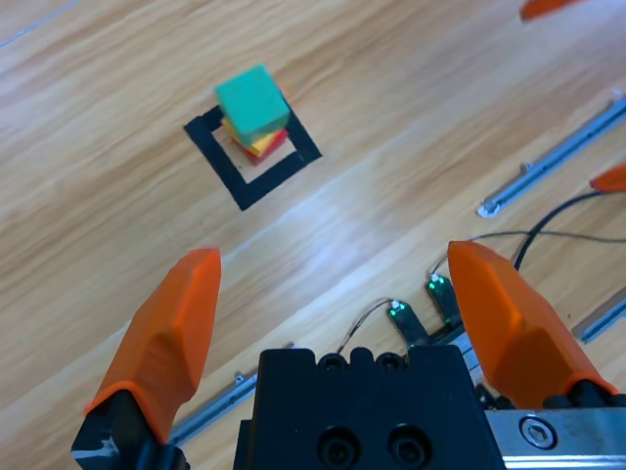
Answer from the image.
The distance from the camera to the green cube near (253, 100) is 0.292 m.
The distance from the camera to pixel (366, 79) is 0.408 m.
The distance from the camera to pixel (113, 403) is 0.076 m.
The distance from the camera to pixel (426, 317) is 0.426 m.
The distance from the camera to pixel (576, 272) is 0.448 m.
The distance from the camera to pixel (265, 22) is 0.391 m.
